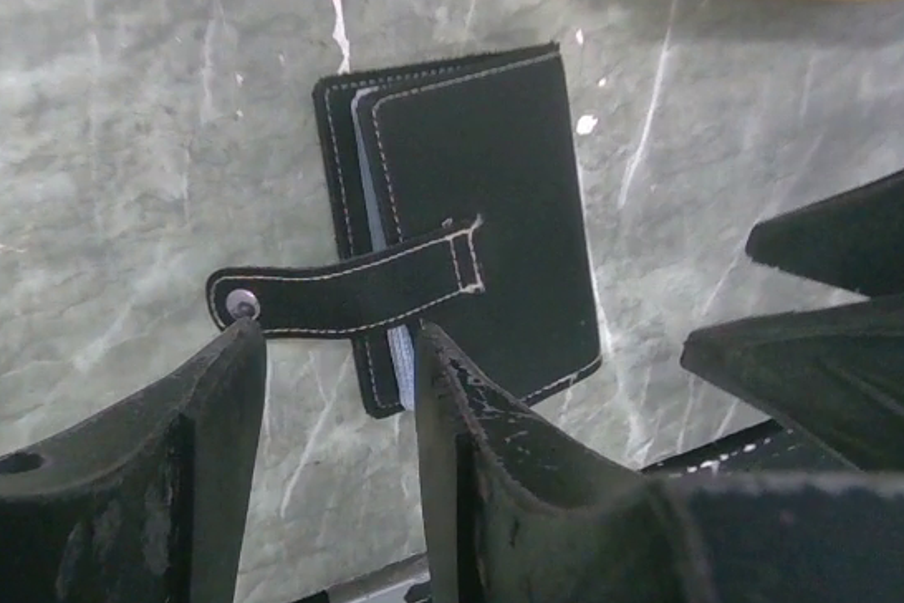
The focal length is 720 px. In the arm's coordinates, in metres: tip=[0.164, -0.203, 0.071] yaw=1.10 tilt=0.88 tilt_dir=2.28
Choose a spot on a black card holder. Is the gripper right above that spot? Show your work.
Black card holder: pixel (444, 131)
Spot straight below the gripper: (260, 295)
Gap right in the image ≈ 0.049 m
Gap up in the image ≈ 0.046 m
Image right, in the arm's axes = (cos(yaw), sin(yaw)) = (cos(1.10), sin(1.10)) = (0.454, 0.891)
Image up, in the arm's axes = (-sin(yaw), cos(yaw)) = (-0.891, 0.454)
Move = gap right × image right + gap up × image up = 0.049 × (0.454, 0.891) + 0.046 × (-0.891, 0.454) = (-0.019, 0.065) m
Goal = tip + move = (0.164, -0.203) + (-0.019, 0.065) = (0.145, -0.138) m
Distance to move = √((-0.019)² + 0.065²) = 0.068 m
Lined up (within 0.02 m)? 0.068 ≥ 0.02, so no
